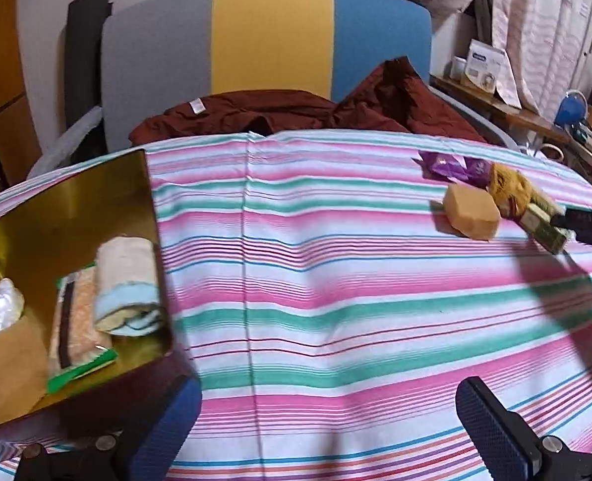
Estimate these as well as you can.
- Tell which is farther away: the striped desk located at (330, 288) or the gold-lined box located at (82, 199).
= gold-lined box
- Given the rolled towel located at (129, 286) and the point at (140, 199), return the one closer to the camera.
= rolled towel located at (129, 286)
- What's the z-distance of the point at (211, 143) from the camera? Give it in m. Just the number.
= 0.428
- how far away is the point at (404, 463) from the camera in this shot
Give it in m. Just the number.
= 0.127
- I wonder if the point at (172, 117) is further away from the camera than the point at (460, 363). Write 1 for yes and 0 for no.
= 1
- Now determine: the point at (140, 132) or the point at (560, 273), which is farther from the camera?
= point at (140, 132)
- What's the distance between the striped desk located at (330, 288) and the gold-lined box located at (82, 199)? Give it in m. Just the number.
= 0.313
